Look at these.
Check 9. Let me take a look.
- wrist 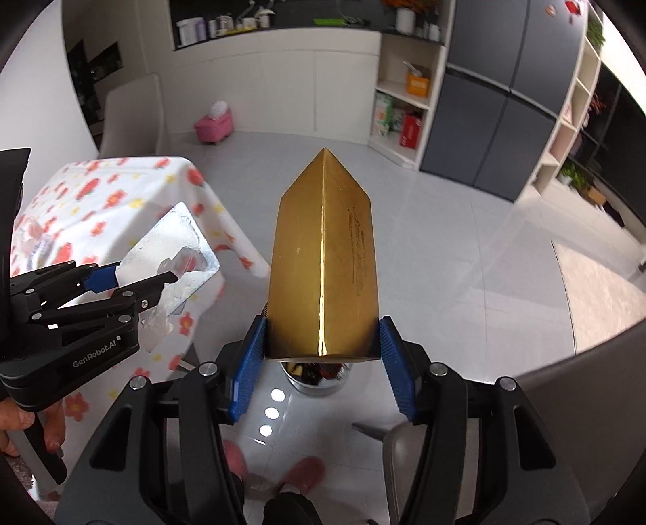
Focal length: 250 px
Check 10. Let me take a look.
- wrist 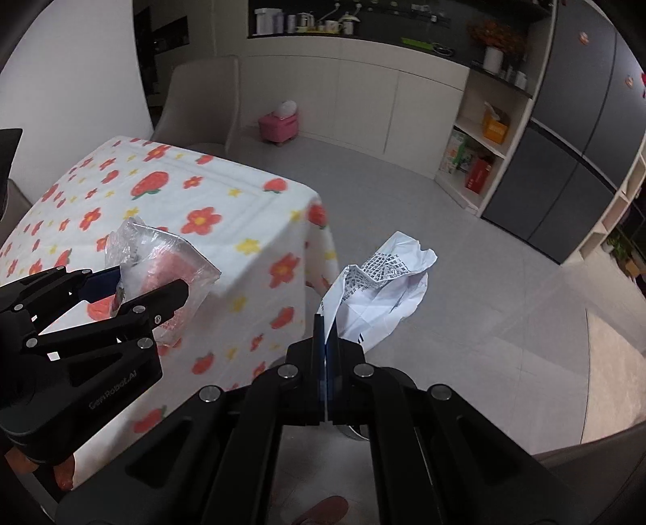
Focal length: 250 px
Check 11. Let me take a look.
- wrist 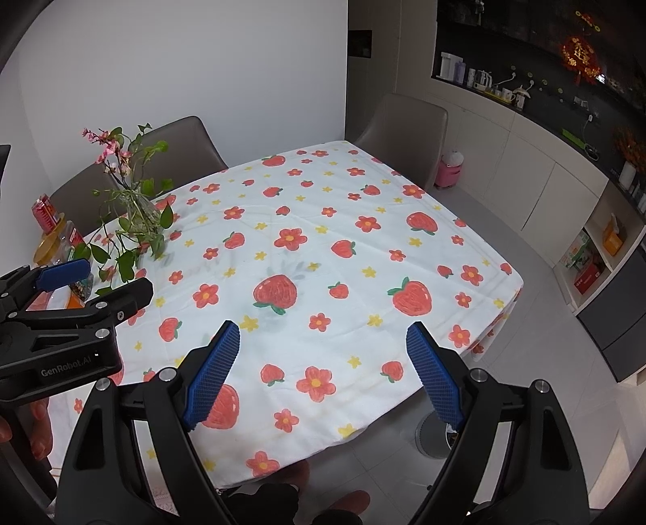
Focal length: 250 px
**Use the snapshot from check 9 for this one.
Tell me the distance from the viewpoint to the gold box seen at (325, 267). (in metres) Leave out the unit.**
0.09

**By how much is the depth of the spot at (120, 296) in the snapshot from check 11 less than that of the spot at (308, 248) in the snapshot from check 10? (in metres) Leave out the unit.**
0.29

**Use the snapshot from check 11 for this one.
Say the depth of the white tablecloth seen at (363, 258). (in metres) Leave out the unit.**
0.48

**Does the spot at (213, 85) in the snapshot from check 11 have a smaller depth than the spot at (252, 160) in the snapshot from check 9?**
yes

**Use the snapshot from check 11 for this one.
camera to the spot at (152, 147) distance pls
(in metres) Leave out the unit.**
0.39

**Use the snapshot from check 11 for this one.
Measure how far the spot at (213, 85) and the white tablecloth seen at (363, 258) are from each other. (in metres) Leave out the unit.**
1.06

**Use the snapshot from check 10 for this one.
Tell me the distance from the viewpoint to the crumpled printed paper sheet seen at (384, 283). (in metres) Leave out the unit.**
0.13

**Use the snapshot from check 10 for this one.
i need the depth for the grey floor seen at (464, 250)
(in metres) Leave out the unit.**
1.26

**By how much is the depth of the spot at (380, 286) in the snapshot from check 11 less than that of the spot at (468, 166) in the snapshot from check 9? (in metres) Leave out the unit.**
0.97

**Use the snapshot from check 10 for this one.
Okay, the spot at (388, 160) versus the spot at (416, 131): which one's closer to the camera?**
spot at (416, 131)

